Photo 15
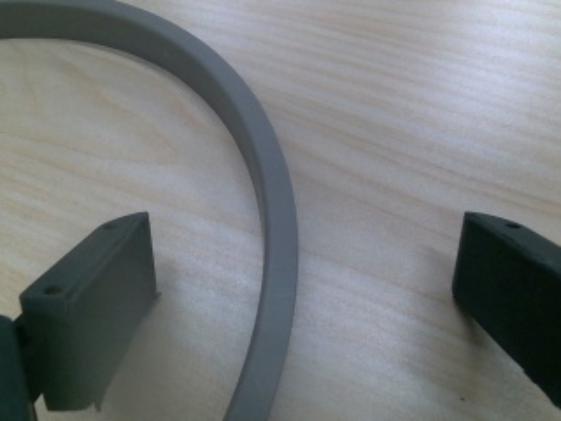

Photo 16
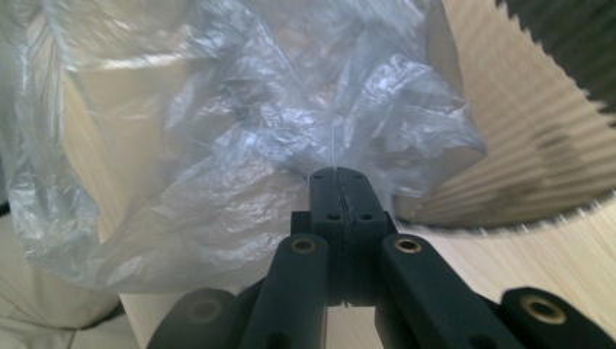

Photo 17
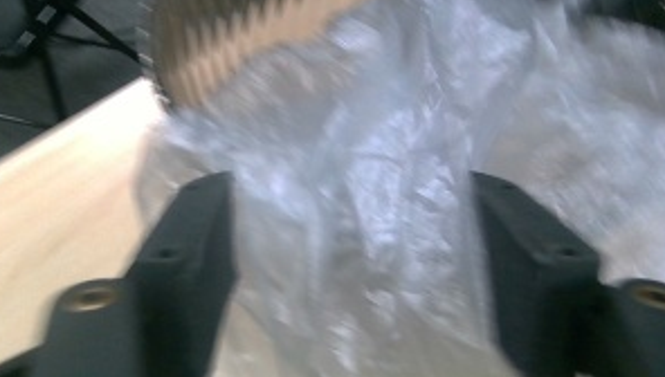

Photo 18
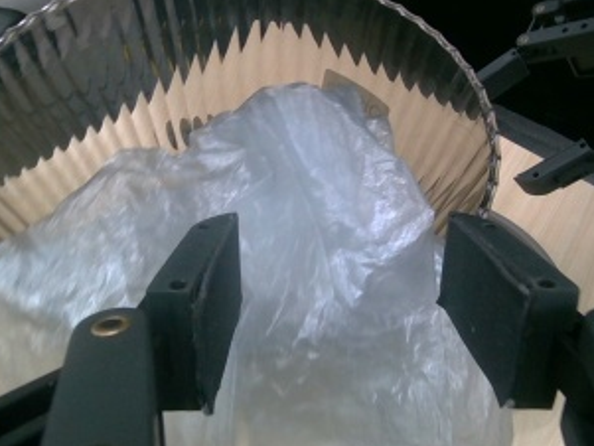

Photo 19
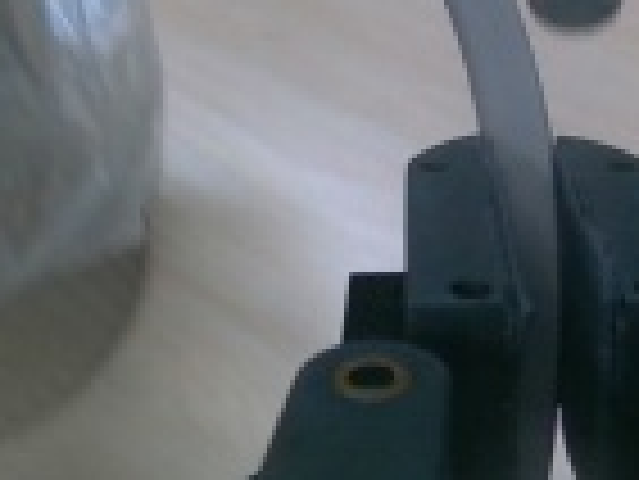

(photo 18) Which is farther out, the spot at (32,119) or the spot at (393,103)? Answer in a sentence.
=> That would be the spot at (393,103).
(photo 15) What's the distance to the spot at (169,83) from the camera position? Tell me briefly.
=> 13.8 cm.
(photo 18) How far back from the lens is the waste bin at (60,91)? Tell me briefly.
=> Looks like 20.8 cm.
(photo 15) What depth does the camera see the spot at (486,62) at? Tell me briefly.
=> 14.5 cm.
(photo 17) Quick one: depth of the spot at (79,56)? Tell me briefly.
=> Close to 137.9 cm.
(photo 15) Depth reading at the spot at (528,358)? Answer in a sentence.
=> It's about 7.0 cm away.
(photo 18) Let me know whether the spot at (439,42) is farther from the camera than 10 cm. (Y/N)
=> Y
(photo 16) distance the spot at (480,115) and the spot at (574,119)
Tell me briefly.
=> Looks like 11.5 cm.
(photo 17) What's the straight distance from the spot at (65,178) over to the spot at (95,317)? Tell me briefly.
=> Just about 41.3 cm.
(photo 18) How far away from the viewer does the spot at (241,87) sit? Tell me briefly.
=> 26.7 cm.
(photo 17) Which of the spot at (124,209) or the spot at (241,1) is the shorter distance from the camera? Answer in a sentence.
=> The spot at (241,1) is nearer the lens.
